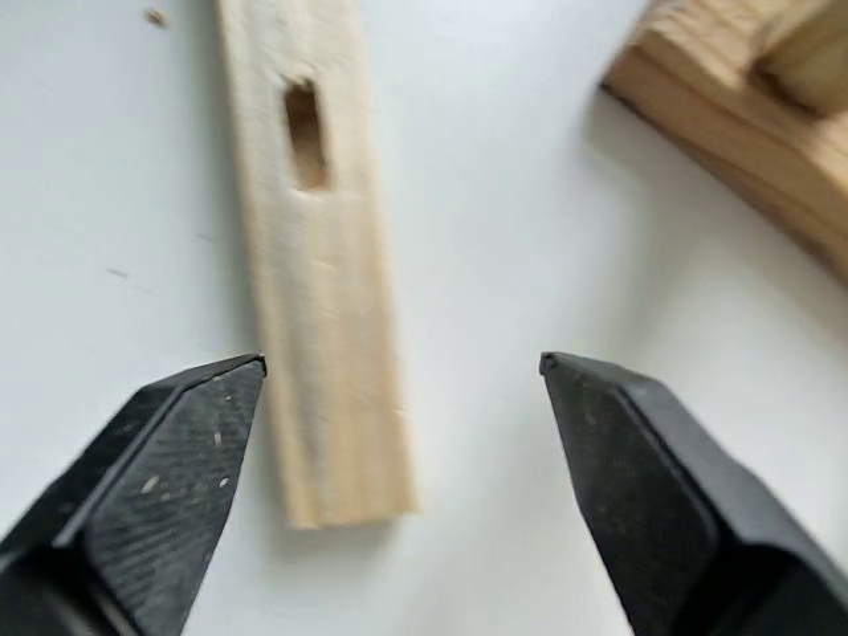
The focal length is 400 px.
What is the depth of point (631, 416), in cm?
6.1
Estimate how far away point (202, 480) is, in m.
0.070
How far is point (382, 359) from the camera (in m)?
0.115
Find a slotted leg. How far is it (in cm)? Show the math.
Pixel: (318, 264)
Opposite edges: (252, 266), (382, 251)
Size in pixels = √((382 - 252)² + (266 - 251)²) = 131 px
Physical size ≈ 3.6 cm
Distance from the camera = focal length · physical size / size in pixels = 400 · 3.6 / 131 = 11.0 cm
